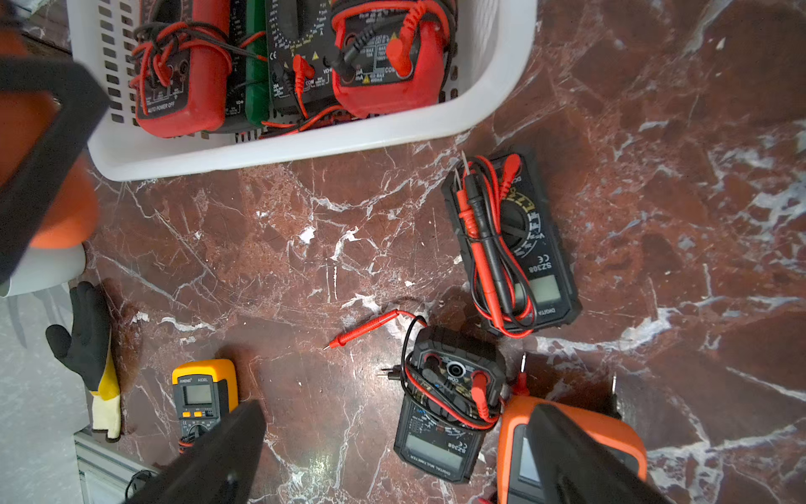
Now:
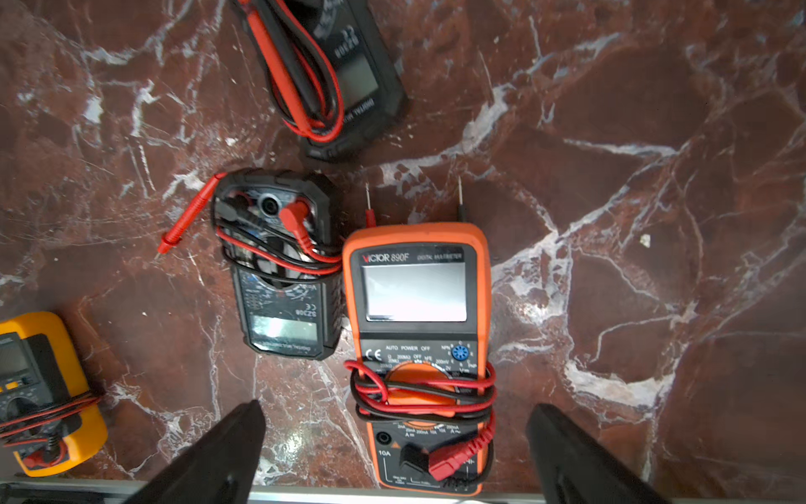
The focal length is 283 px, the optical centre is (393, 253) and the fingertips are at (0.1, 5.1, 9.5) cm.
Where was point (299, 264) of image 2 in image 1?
[466, 418]
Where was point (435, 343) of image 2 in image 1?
out of view
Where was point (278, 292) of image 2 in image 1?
[439, 426]
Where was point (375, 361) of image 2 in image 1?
out of view
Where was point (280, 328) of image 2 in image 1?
[429, 450]
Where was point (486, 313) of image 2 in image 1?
out of view
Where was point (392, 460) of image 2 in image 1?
out of view
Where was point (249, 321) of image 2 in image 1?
[405, 438]
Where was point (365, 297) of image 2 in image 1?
[519, 460]
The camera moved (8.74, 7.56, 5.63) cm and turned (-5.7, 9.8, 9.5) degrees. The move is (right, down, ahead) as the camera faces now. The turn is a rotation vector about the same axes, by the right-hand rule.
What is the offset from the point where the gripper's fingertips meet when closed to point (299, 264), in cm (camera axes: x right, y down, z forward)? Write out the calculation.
Match in image 1: (466, 418)
Lens distortion: small
With the camera's turn undone = (466, 418) rotated by (5.7, -9.8, -9.5) degrees = (436, 368)
Disparity in x = 436 - 299 = 137 px
Pixels from centre = 436 - 393 = 43 px
Depth = (focal length * move right - pixels from centre * move ahead) / disparity = (283 * 8.74 - 43 * 5.63) / 137 = (2473.42 - 242.09) / 137 = 2231.33 / 137 = 16.3 cm
Right of the camera = (x - centre x) * depth / focal length = (299 - 393) * 16.3 / 283 = -5.4 cm
Down from the camera = (y - centre y) * depth / focal length = (264 - 253) * 16.3 / 283 = 0.6 cm
From the fingertips = (right, down, depth) - fingertips = (-5.4, 0.6, 16.3) - (0.1, 5.1, 9.5) = (-5.5, -4.5, 6.8) cm
Between the fingers? no
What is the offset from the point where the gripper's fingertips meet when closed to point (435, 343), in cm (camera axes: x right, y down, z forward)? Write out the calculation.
Match in image 1: out of view, so can't triangulate
Estimated depth: about 16.0 cm
Right of the camera: about 2.3 cm
Down from the camera: about 4.8 cm
From the fingertips = (right, down, depth) - fingertips = (2.3, 4.8, 16.0) - (0.1, 5.1, 9.5) = (2.2, -0.3, 6.5) cm
Between the fingers? no
